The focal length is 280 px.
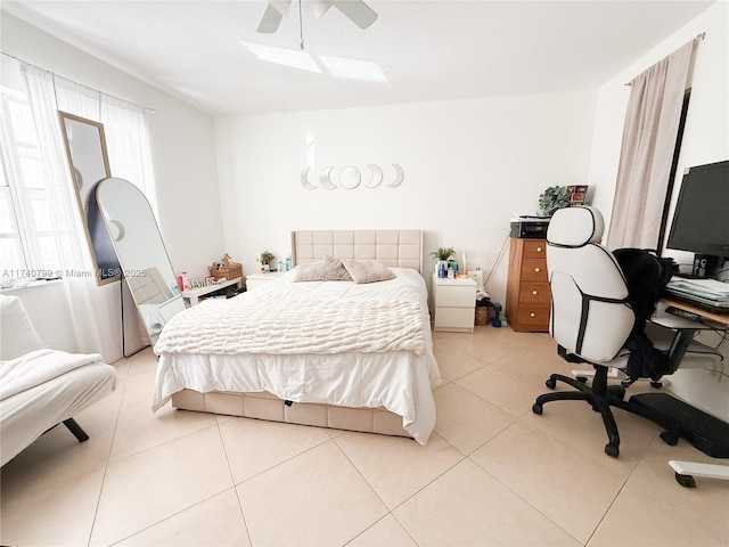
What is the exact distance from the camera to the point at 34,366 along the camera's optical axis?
157cm

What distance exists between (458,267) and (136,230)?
3547mm

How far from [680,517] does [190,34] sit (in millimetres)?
4017

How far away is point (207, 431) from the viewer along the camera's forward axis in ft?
5.84

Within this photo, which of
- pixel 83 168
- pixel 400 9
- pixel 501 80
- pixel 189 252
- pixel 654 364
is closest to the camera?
pixel 654 364

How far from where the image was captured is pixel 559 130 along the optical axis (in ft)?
10.4

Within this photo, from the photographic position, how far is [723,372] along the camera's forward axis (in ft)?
5.80

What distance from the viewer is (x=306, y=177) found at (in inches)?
147

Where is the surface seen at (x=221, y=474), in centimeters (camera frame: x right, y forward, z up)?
(-75, 147, -106)

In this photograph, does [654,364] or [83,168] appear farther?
[83,168]

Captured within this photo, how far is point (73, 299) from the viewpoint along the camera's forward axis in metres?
2.32

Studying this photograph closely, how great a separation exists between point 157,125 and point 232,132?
0.94m

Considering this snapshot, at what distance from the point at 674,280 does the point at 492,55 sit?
217 cm

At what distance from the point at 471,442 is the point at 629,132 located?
2.92 m

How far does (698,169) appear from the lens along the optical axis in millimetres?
1712

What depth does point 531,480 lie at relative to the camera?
1418 mm

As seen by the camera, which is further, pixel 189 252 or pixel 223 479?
pixel 189 252

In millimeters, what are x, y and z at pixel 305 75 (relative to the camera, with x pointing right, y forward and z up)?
(-565, 2693, 1904)

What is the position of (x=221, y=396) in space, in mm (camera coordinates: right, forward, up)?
(-954, 1866, -817)

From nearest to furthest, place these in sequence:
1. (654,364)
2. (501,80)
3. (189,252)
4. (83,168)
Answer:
(654,364), (83,168), (501,80), (189,252)

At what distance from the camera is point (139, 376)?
2.44 metres

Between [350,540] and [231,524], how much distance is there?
531mm

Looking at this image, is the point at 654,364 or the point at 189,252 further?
the point at 189,252
